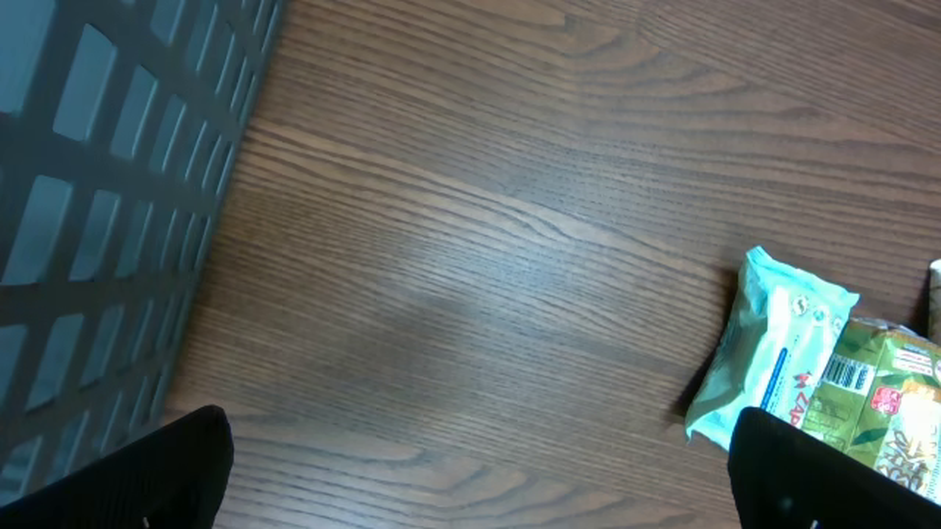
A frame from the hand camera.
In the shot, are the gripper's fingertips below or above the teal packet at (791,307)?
below

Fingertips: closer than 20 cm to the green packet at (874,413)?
no

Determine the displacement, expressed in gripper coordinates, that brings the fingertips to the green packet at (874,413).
right by 24.8 cm, down by 13.8 cm and forward by 15.2 cm

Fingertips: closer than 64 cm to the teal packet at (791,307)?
yes

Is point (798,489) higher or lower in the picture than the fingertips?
lower

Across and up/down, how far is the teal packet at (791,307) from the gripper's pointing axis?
right by 19.0 cm and down by 7.4 cm

